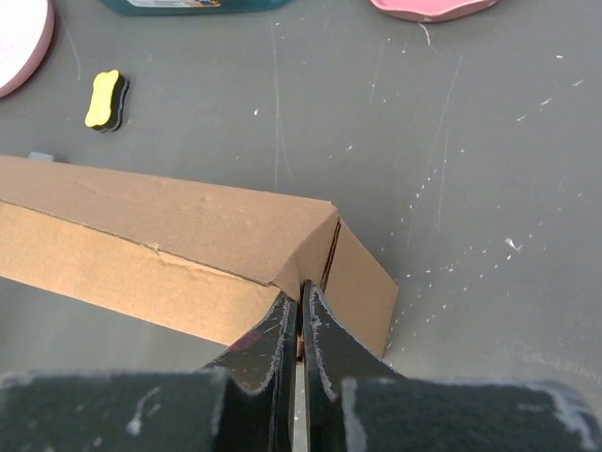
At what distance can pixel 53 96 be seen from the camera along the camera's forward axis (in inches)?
21.63

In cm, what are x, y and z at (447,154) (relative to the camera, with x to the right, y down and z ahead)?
(12.4, -6.0, 34.1)

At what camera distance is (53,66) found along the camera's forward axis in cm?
56.6

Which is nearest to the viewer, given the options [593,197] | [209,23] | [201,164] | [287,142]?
[593,197]

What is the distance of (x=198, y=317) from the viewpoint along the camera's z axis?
18.0cm

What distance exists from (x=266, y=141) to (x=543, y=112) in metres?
0.247

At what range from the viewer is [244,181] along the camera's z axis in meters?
0.406

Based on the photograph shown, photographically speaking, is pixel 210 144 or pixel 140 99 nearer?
pixel 210 144

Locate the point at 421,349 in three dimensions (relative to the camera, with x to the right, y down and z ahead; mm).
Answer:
(93, 95, 307)

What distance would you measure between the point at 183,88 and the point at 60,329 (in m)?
0.300

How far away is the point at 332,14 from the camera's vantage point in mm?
423

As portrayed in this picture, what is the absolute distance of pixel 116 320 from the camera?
41.7cm

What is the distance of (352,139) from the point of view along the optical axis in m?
0.377

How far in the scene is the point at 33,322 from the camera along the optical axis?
1.498ft

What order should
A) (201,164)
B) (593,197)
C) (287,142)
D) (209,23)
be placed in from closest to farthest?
(593,197) < (287,142) < (201,164) < (209,23)

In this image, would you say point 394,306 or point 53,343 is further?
point 53,343

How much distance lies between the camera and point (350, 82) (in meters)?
0.394

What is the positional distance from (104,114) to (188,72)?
0.357 feet

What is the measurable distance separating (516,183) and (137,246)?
0.279m

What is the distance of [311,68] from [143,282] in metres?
0.301

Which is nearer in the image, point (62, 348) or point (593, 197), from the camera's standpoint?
point (593, 197)

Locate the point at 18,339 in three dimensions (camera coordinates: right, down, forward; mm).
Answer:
(-320, 129, 458)

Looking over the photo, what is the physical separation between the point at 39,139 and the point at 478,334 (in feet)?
1.855
